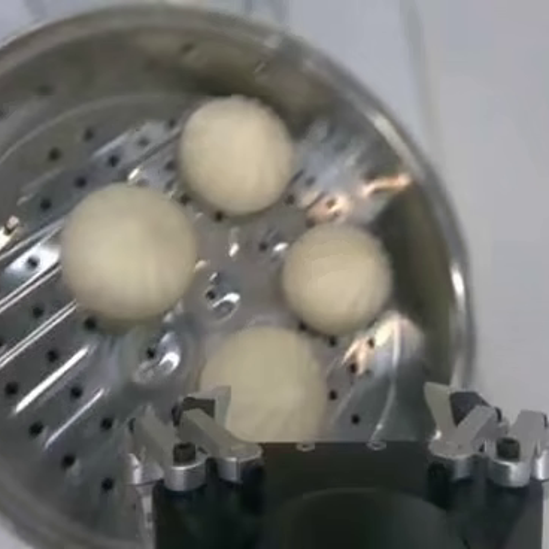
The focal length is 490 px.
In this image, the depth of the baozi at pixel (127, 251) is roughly 25.0 centimeters.
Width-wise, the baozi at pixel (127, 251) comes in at 6.9 centimeters.
